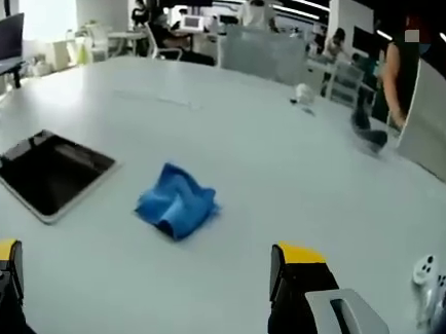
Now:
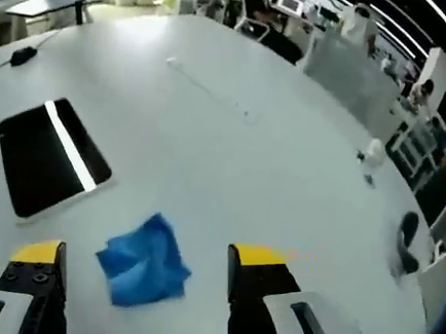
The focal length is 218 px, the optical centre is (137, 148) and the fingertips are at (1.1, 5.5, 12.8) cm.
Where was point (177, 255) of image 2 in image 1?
[198, 184]
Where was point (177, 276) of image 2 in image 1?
[208, 197]
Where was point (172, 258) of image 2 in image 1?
[196, 187]
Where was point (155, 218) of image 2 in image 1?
[167, 166]
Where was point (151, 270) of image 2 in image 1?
[186, 201]
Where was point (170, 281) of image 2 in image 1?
[205, 201]
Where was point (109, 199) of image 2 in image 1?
[123, 176]
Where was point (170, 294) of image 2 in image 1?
[211, 212]
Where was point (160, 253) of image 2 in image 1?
[186, 189]
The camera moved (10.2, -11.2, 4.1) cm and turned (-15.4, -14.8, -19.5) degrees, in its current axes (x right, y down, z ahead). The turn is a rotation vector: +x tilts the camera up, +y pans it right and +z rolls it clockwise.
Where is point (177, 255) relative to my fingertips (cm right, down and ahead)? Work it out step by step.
Match in image 1: (198, 184)
Lens distortion: too large to triangulate
Depth ~ 22.8 cm
Right of the camera ~ 4.6 cm
Down from the camera ~ 12.4 cm
From the fingertips = (right, down, depth) - fingertips = (4.6, 12.4, 22.8) - (1.1, 5.5, 12.8) = (3.5, 6.9, 10.0) cm
Between the fingers? no
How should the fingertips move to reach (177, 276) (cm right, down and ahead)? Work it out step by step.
Match in image 1: (208, 197)
Lens distortion: too large to triangulate
Depth ~ 21.3 cm
Right of the camera ~ 4.5 cm
Down from the camera ~ 14.6 cm
From the fingertips = (right, down, depth) - fingertips = (4.5, 14.6, 21.3) - (1.1, 5.5, 12.8) = (3.4, 9.1, 8.5) cm
Between the fingers? no
